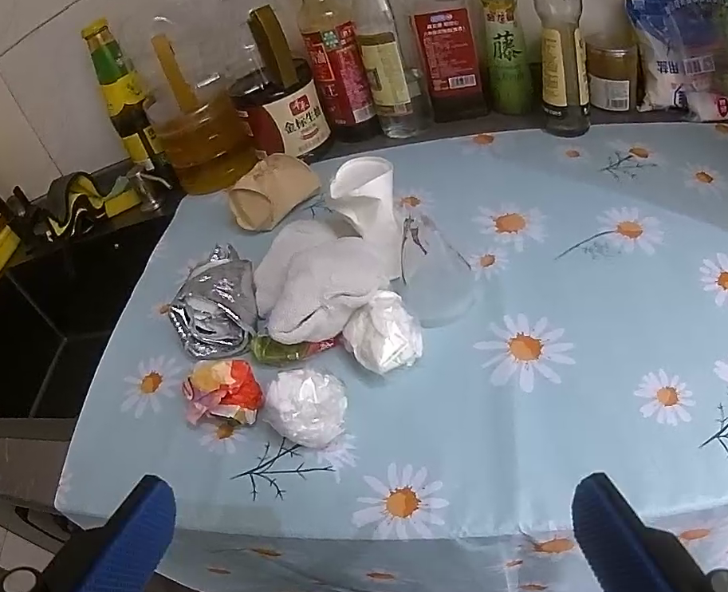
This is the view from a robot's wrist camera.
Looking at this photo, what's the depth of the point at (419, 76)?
20.1 inches
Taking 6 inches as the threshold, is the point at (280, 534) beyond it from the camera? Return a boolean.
True
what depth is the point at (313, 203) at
19.9 inches
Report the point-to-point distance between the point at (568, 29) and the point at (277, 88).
12.4 inches
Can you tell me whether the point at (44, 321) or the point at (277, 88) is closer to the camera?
The point at (277, 88)
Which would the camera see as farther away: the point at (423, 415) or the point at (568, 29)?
The point at (568, 29)
